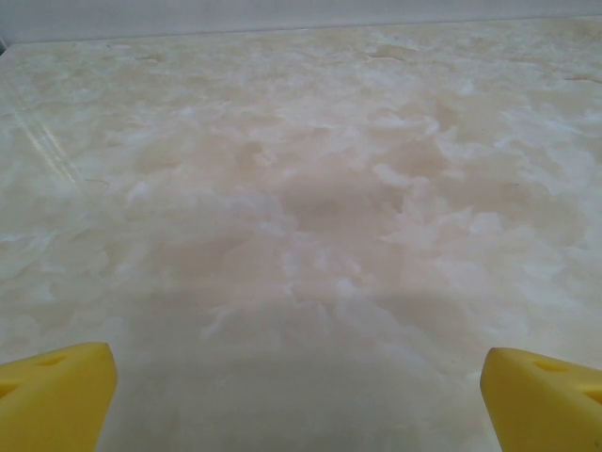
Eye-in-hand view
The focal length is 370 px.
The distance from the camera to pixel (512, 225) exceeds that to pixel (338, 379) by 4.9 centimeters.
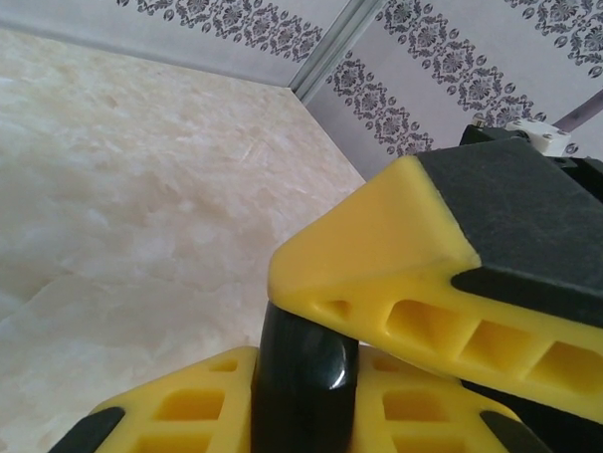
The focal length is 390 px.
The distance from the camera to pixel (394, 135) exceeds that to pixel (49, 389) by 47.0 centimeters.
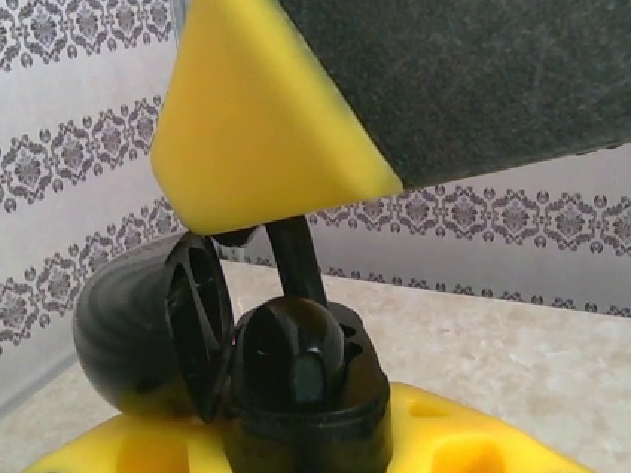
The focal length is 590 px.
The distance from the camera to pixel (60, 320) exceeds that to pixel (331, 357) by 57.7 centimeters.
